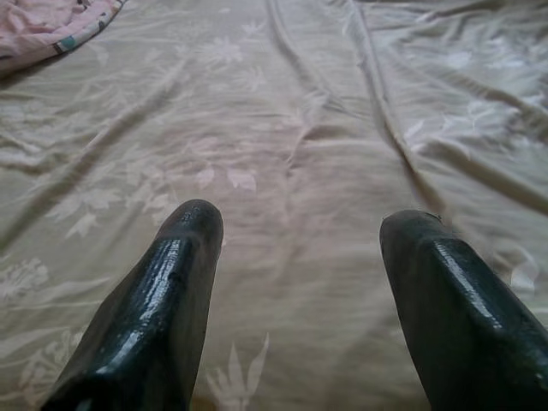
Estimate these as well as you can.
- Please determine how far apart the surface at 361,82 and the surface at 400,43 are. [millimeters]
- 152 mm.
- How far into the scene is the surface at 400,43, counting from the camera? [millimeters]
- 587 mm.
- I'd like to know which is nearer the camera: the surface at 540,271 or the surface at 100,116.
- The surface at 540,271.
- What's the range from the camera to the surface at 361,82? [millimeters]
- 508 mm.
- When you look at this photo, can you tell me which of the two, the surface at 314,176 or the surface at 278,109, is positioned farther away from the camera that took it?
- The surface at 278,109.
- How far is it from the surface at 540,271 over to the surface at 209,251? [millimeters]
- 328 mm.
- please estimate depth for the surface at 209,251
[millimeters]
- 87 mm.
